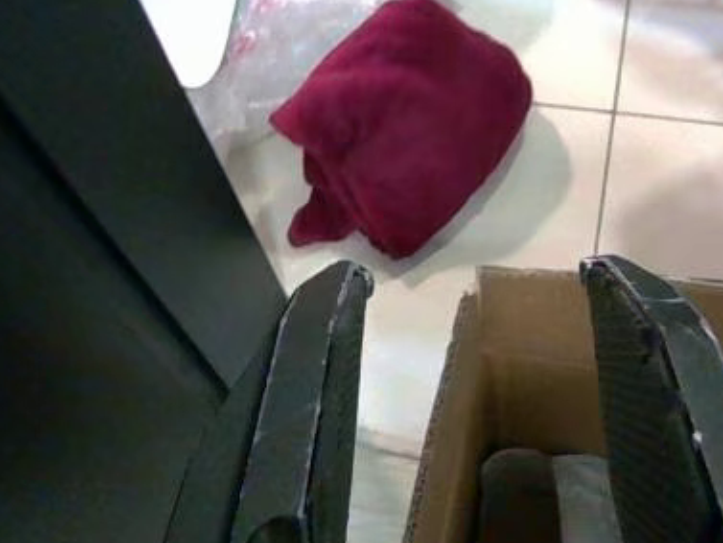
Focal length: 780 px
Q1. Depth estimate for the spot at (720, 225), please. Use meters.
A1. 0.922 m or so.

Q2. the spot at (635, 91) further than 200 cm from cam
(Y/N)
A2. N

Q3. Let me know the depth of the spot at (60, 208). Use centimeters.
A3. I'd say 50.3 cm.

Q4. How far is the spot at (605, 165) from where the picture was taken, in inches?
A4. Looks like 39.0 in.

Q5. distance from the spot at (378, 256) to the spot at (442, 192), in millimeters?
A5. Best guess: 115 mm.

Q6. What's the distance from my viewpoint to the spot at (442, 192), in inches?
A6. About 36.8 in from the camera.

